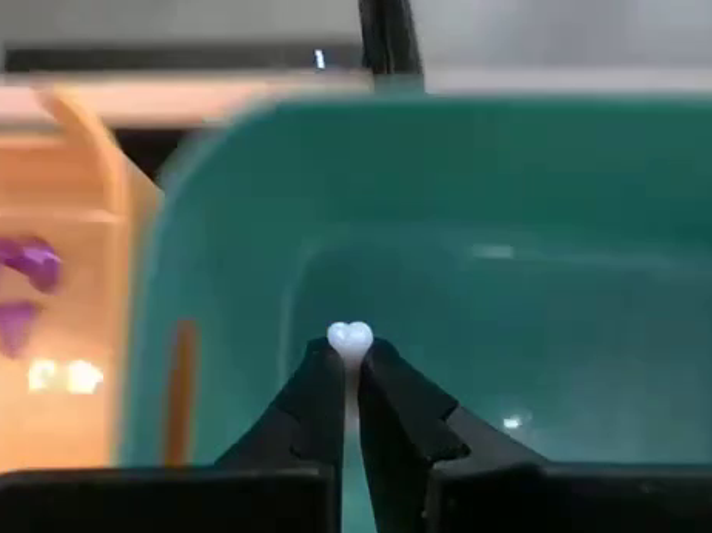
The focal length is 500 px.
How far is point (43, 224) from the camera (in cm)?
19.2
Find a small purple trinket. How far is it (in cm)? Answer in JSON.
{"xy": [14, 315], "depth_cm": 19.8}
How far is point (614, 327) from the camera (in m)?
0.16
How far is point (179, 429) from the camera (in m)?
0.13
